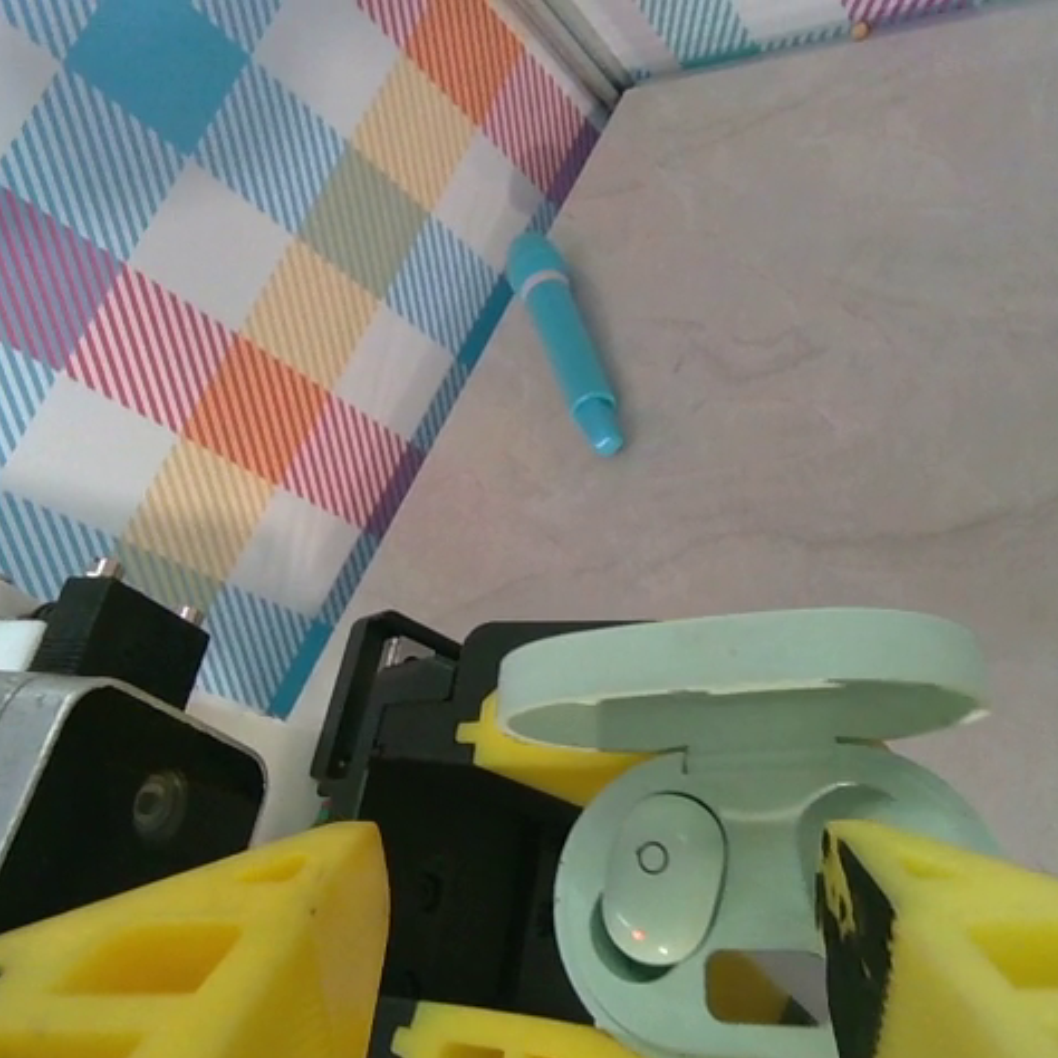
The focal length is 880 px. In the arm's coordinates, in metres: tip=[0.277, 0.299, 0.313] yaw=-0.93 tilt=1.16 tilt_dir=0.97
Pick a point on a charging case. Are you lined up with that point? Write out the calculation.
Charging case: pixel (775, 679)
Spot straight below the gripper: (720, 904)
Gap right in the image ≈ 0.022 m
Gap up in the image ≈ 0.016 m
Image right, in the arm's axes = (cos(yaw), sin(yaw)) = (cos(-0.93), sin(-0.93)) = (0.598, -0.802)
Image up, in the arm's axes = (-sin(yaw), cos(yaw)) = (0.802, 0.598)
Move = gap right · image right + gap up · image up = 0.022 · (0.598, -0.802) + 0.016 · (0.802, 0.598) = (0.026, -0.008) m
Target = tip + move = (0.277, 0.299) + (0.026, -0.008) = (0.303, 0.291) m
Length of the move = √(0.026² + (-0.008)²) = 0.027 m
Lined up (within 0.02 m)? 0.027 ≥ 0.02, so no
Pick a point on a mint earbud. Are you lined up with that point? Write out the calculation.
Mint earbud: pixel (639, 918)
Spot straight below the gripper: (720, 904)
Gap right in the image ≈ -0.011 m
Gap up in the image ≈ -0.001 m
Image right, in the arm's axes = (cos(yaw), sin(yaw)) = (cos(-0.93), sin(-0.93)) = (0.598, -0.802)
Image up, in the arm's axes = (-sin(yaw), cos(yaw)) = (0.802, 0.598)
Move = gap right · image right + gap up · image up = -0.011 · (0.598, -0.802) + (-0.001) · (0.802, 0.598) = (-0.007, 0.008) m
Target = tip + move = (0.277, 0.299) + (-0.007, 0.008) = (0.270, 0.307) m
Length of the move = √((-0.007)² + 0.008²) = 0.011 m
Lined up (within 0.02 m)? 0.011 < 0.02, so yes
